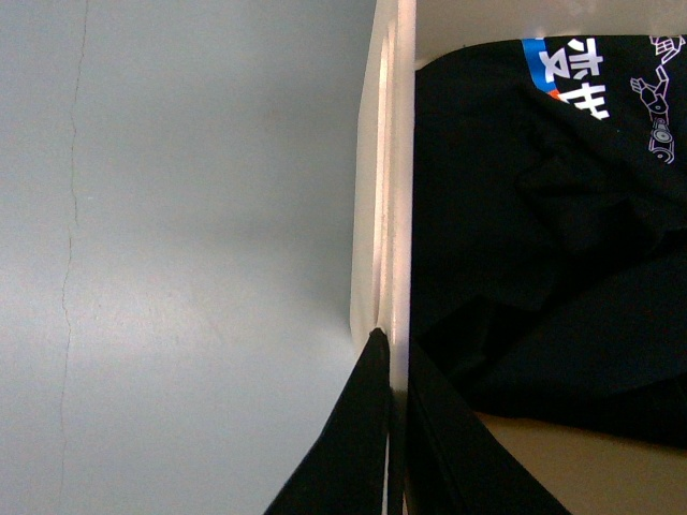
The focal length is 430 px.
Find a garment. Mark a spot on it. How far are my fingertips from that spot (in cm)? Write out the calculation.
Where the fingertips would meet: at (386, 341), depth: about 10.2 cm
Garment: at (550, 297), depth: about 26.3 cm
Forward = object depth - fingertip depth = 26.3 - 10.2 = 16.1 cm
Right of the fingertips: about 11.7 cm
Down from the fingertips: about 0.3 cm
Straight-line distance = sqrt(forward^2 + right^2 + down^2) = sqrt(16.1^2 + 11.7^2 + 0.3^2) = 19.9 cm
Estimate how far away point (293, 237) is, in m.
0.303
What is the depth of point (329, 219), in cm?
30.4
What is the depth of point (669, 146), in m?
0.261
